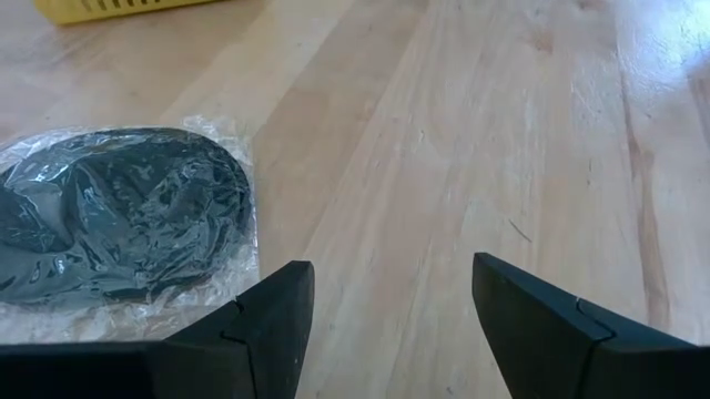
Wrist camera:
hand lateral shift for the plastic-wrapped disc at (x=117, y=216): 102 millimeters left
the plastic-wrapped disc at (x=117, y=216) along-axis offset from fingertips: 30 millimeters
